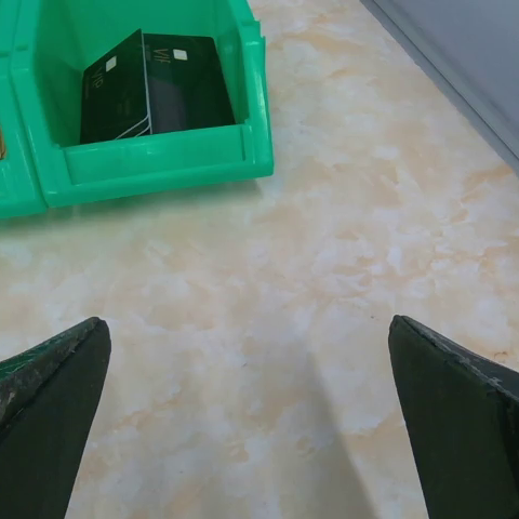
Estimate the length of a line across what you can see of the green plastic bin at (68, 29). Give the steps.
Physical size ≈ 12.0 cm
Opposite edges: (19, 104), (265, 86)
Size in the image = √((265 − 19)² + (104 − 86)²) = 247 px
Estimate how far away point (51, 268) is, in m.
0.251
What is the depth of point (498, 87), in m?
0.332
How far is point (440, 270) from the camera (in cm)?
24.8
